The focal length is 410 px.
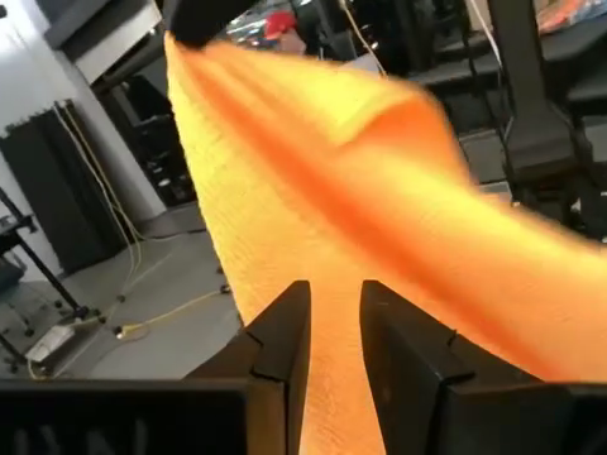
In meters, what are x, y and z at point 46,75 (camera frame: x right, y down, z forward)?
(-2.419, -1.432, 3.805)

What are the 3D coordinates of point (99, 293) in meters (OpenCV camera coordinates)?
(-1.855, 0.603, 3.682)

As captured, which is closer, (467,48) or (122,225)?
(467,48)

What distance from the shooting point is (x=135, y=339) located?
8.982ft

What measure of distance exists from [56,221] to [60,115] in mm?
1004

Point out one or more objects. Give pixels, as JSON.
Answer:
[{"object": "orange cloth", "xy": [397, 202]}]

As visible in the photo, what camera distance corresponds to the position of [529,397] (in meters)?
0.040

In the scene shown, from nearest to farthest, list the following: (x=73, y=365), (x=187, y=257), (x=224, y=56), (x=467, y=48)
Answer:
(x=224, y=56) < (x=467, y=48) < (x=73, y=365) < (x=187, y=257)

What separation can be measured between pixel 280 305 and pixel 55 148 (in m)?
4.345

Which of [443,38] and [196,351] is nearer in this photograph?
[443,38]

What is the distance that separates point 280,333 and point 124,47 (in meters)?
4.581

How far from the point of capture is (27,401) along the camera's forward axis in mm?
34

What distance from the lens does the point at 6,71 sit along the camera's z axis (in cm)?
353.7

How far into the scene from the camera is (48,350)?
2.797 meters

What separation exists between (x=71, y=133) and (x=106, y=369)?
245.1 centimetres

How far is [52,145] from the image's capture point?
3684 millimetres

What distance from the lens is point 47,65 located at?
3.820 metres

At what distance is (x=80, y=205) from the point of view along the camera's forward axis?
3853mm
